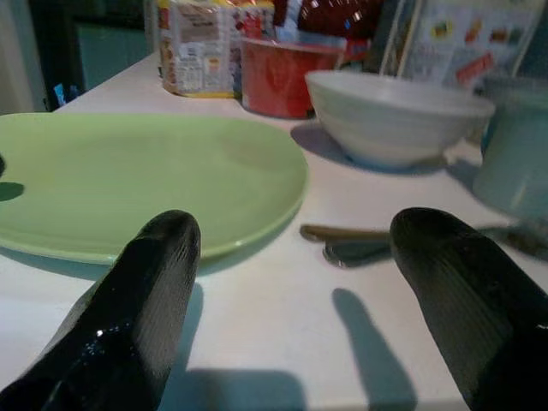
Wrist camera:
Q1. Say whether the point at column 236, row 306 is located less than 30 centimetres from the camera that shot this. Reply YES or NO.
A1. YES

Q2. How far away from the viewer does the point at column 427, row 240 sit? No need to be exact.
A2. 8 centimetres

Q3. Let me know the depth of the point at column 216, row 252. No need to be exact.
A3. 15 centimetres

